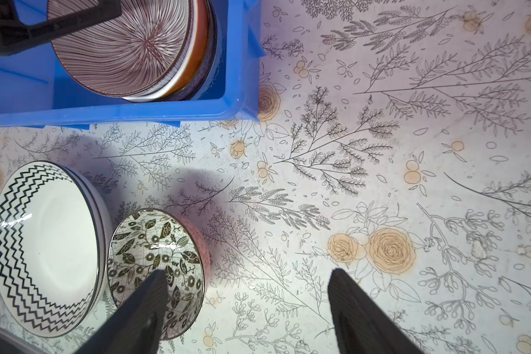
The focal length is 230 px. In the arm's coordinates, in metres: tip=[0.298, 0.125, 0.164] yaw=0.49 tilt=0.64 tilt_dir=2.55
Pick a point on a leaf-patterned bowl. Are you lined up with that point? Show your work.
Leaf-patterned bowl: pixel (154, 241)
Going straight down, the gripper lands at: (293, 217)
Offset right in the image ≈ -0.163 m
Offset up in the image ≈ -0.032 m
Image right, in the arm's axes = (cos(yaw), sin(yaw)) = (cos(0.49), sin(0.49)) = (0.882, 0.471)
Image up, in the arm's axes = (-sin(yaw), cos(yaw)) = (-0.471, 0.882)
Move = offset right × image right + offset up × image up = -0.163 × (0.882, 0.471) + (-0.032) × (-0.471, 0.882) = (-0.129, -0.105) m
Target = tip + move = (0.298, 0.125) + (-0.129, -0.105) = (0.169, 0.020) m
Distance to move = √((-0.129)² + (-0.105)²) = 0.166 m
Lined up (within 0.02 m)? 0.166 ≥ 0.02, so no
